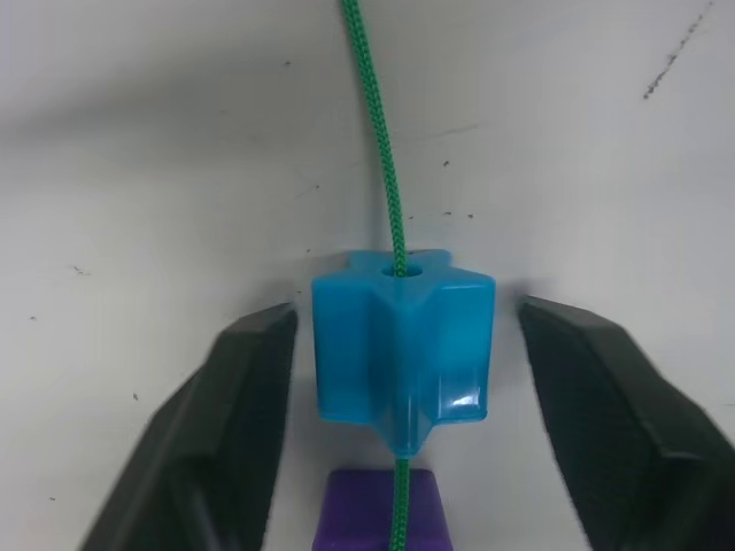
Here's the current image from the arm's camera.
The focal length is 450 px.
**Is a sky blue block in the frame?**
yes

